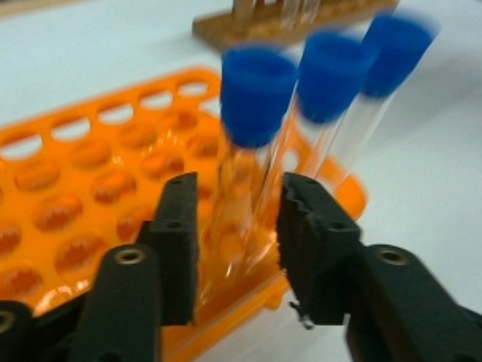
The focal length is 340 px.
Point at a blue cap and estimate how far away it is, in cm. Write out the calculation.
Location: (257, 72)
Edge pixels: (259, 46), (259, 146)
Apparent span = 146 - 46 = 100 px
Actual span: about 2.0 cm
Depth = focal length * actual span / apparent span = 340 * 2.0 / 100 = 6.8 cm
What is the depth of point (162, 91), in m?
0.184
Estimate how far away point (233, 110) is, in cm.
7.2
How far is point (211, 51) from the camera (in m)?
0.313
